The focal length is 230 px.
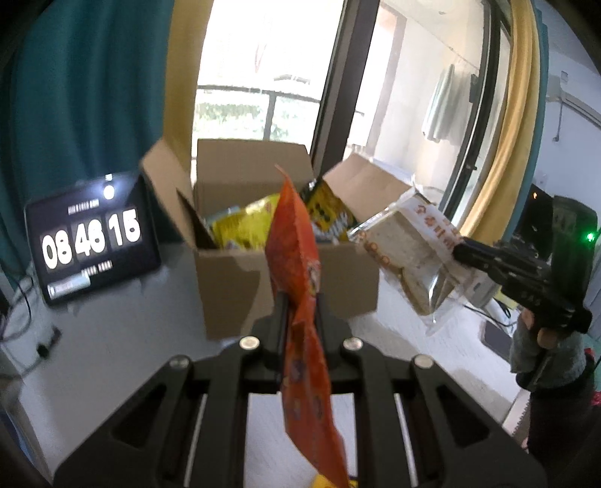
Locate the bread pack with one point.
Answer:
(409, 252)

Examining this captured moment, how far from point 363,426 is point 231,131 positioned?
1998 millimetres

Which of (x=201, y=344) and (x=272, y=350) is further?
(x=201, y=344)

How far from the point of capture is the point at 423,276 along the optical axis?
19.5 cm

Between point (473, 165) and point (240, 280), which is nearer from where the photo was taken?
point (240, 280)

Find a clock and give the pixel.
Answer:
(94, 240)

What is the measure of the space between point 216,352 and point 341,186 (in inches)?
14.96

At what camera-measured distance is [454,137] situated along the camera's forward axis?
1.343 meters

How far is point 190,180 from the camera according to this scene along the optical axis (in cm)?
38.8

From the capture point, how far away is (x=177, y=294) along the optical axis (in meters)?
0.334

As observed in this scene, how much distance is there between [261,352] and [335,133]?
0.555 m

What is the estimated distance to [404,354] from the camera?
0.320 meters

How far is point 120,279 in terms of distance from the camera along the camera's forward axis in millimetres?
293

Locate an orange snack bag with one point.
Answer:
[297, 240]

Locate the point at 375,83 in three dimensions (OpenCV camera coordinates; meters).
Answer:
(0.745, -1.556, 1.770)

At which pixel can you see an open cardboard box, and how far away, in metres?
(240, 278), 0.255 metres

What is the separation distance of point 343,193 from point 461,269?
29.5 centimetres

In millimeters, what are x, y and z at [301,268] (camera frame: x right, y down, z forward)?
(1, 11, 101)

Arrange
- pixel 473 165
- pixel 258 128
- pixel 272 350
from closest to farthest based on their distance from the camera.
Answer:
pixel 272 350 < pixel 473 165 < pixel 258 128

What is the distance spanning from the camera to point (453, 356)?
0.315 m

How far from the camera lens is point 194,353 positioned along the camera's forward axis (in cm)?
26.0
